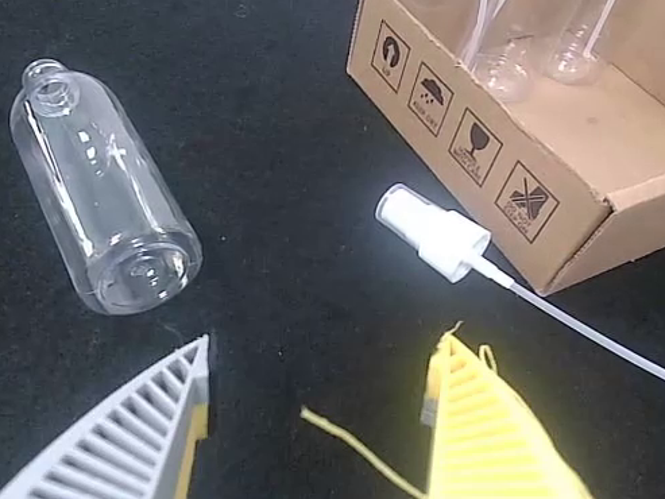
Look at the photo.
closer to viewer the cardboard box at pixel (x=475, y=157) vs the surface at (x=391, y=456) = surface at (x=391, y=456)
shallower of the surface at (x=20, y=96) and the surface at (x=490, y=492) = surface at (x=490, y=492)
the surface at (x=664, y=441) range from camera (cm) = 21.4
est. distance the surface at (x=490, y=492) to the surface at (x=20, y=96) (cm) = 21.4
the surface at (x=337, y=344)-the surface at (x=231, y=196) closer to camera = surface at (x=337, y=344)
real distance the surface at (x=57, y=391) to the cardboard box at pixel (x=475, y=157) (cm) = 17.9
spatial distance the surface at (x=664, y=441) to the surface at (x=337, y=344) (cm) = 11.3
